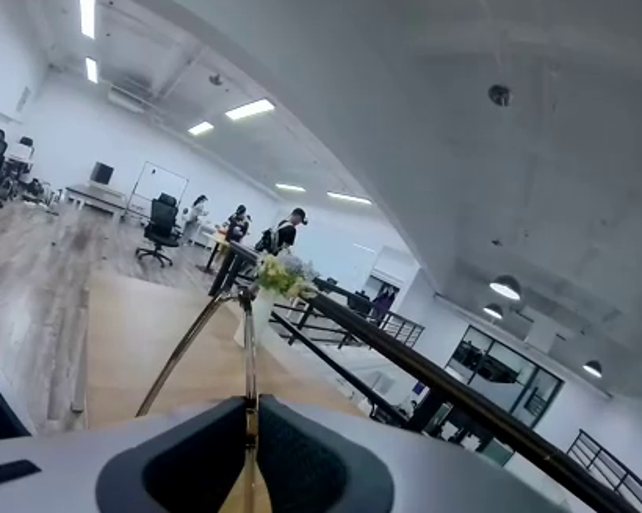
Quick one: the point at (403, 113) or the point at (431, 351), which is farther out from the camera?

The point at (431, 351).

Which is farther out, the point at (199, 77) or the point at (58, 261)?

The point at (199, 77).

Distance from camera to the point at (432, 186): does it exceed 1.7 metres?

Yes.

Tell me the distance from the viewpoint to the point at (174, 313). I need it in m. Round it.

0.7 metres.

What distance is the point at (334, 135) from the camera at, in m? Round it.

2.0 metres.

